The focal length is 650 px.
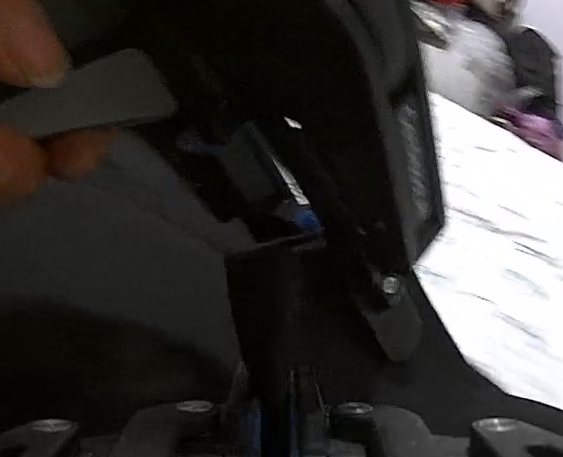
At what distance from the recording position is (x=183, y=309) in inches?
8.75

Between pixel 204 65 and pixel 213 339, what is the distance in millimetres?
104

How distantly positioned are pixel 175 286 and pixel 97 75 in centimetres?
10.9

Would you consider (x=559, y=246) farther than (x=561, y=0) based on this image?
No

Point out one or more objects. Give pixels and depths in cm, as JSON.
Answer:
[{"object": "pants", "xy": [84, 329], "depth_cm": 19.3}]

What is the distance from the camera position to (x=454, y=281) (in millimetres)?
351

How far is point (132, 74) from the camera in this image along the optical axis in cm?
14.2

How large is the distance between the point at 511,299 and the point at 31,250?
0.864ft

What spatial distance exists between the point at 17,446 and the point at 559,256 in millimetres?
442

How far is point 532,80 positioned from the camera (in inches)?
99.38

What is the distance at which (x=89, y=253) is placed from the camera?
0.743ft

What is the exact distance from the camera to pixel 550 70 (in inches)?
100.30

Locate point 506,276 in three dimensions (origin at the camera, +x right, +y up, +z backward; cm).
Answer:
(13.7, -2.9, -38.2)

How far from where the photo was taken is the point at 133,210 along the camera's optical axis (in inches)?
10.41

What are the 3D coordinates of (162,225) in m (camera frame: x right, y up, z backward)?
(-0.048, 0.001, -0.265)

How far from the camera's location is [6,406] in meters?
0.15

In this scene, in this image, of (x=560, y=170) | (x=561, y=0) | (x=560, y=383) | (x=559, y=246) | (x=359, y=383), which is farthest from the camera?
(x=561, y=0)

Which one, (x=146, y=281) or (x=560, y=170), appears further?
(x=560, y=170)
